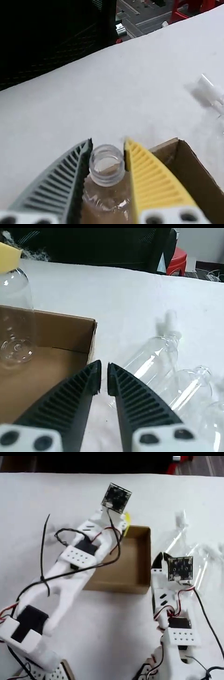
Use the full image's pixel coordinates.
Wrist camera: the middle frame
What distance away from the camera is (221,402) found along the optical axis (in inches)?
9.37

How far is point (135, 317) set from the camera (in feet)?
1.097

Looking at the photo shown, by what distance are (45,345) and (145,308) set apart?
0.581 ft

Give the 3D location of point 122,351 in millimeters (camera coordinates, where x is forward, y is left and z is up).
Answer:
(278, -13, -15)

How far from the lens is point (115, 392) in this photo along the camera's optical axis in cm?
11.5

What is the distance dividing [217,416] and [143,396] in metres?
0.167

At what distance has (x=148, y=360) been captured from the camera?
0.271 meters

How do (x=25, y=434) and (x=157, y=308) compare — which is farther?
(x=157, y=308)

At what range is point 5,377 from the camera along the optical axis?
0.235 m

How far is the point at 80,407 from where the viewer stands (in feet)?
0.327

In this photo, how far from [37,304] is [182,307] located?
0.798ft

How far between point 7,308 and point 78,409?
132 mm

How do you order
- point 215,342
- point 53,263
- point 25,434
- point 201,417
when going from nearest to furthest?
point 25,434 → point 201,417 → point 215,342 → point 53,263

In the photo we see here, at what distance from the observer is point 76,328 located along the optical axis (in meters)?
0.239

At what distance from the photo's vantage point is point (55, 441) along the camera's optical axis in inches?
2.79

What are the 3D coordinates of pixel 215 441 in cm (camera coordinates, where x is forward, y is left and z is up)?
(20.6, -10.1, -9.9)

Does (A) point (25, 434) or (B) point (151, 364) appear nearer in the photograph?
(A) point (25, 434)
